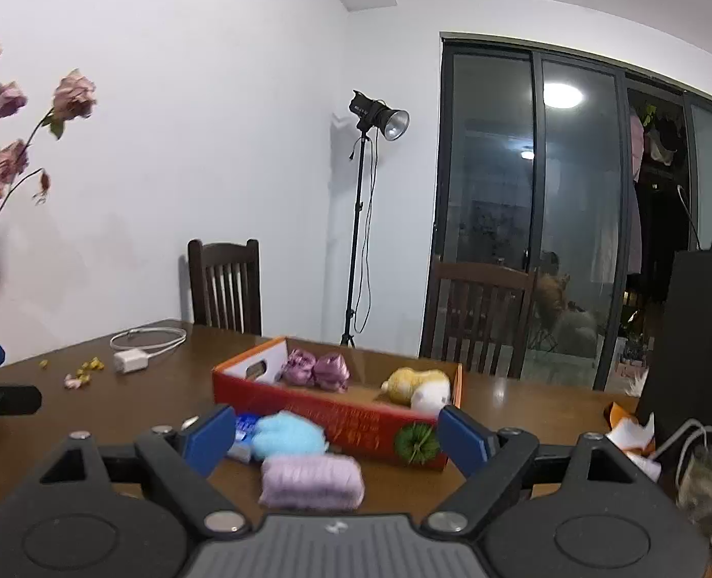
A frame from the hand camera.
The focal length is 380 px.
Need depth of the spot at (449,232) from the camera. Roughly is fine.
I'd estimate 215 cm.

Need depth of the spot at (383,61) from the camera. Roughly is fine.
I'd estimate 202 cm.

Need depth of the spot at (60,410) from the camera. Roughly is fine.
I'd estimate 41 cm.

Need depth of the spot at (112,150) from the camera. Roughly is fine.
I'd estimate 74 cm.

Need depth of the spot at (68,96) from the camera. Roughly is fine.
I'd estimate 39 cm.

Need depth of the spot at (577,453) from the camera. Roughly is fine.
I'd estimate 8 cm.

